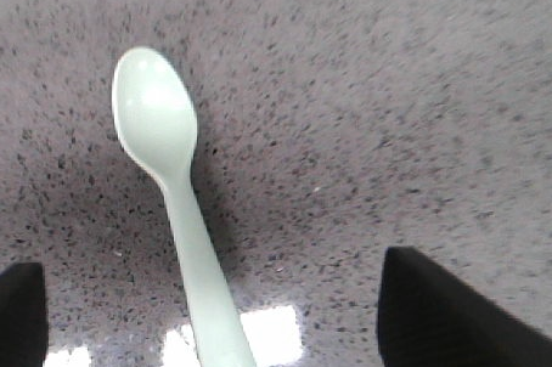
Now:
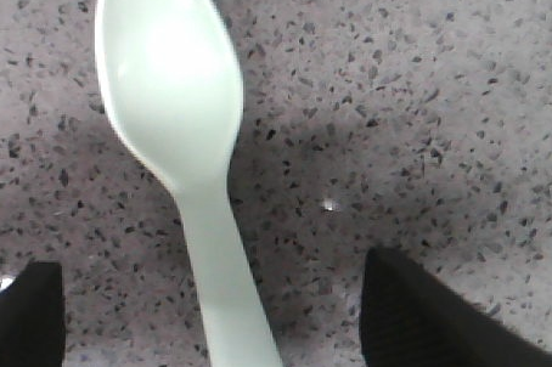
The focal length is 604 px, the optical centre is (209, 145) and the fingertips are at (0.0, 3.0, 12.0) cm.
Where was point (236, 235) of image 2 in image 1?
[197, 208]
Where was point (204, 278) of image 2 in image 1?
[179, 234]
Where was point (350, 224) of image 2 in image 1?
[265, 203]
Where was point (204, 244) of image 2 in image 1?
[178, 214]
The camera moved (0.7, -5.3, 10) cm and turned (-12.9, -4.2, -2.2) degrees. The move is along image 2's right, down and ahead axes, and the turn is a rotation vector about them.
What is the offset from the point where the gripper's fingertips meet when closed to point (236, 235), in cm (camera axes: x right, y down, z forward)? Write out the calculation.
In image 1: (197, 208)
Lens distortion: small
Without the rotation = (197, 208) rotated by (12.9, 4.2, 2.2) degrees = (242, 72)
Parallax in y = 72 − 235 = -163 px
Pixels from centre = 72 − 145 = -73 px
Depth = (focal length × move down − pixels from centre × move ahead) ÷ parallax = (604 × (-5.3) − (-73) × 10) ÷ (-163) = (-3201.2 − (-730)) ÷ (-163) = -2471.2 ÷ (-163) = 15.2 cm
Right of the camera = (x − centre x) × depth ÷ focal length = (236 − 209) × 15.2 ÷ 604 = 0.7 cm
Down from the camera = (y − centre y) × depth ÷ focal length = (235 − 145) × 15.2 ÷ 604 = 2.3 cm
From the fingertips = (right, down, depth) − fingertips = (0.7, 2.3, 15.2) − (0.0, 3.0, 12.0) = (0.7, -0.7, 3.2) cm
Would closing now pinch that exact spot? no
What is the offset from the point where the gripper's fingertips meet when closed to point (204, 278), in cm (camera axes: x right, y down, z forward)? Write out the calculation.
In image 1: (179, 234)
Lens distortion: small
Without the rotation = (179, 234) rotated by (12.9, 4.2, 2.2) degrees = (223, 97)
Parallax in y = 97 − 278 = -181 px
Pixels from centre = 97 − 145 = -48 px
Depth = (focal length × move down − pixels from centre × move ahead) ÷ parallax = (604 × (-5.3) − (-48) × 10) ÷ (-181) = (-3201.2 − (-480)) ÷ (-181) = -2721.2 ÷ (-181) = 15.0 cm
Right of the camera = (x − centre x) × depth ÷ focal length = (204 − 209) × 15.0 ÷ 604 = -0.1 cm
Down from the camera = (y − centre y) × depth ÷ focal length = (278 − 145) × 15.0 ÷ 604 = 3.3 cm
From the fingertips = (right, down, depth) − fingertips = (-0.1, 3.3, 15.0) − (0.0, 3.0, 12.0) = (-0.1, 0.3, 3.0) cm
Would closing now pinch that exact spot? no
